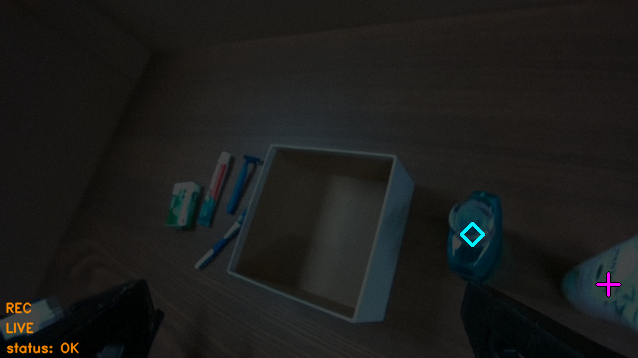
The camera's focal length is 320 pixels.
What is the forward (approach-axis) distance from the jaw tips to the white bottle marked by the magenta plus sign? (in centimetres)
9.8
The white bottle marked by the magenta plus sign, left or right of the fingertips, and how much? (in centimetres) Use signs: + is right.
+19.8
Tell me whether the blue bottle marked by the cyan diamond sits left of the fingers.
no
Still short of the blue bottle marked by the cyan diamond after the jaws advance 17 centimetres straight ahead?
no
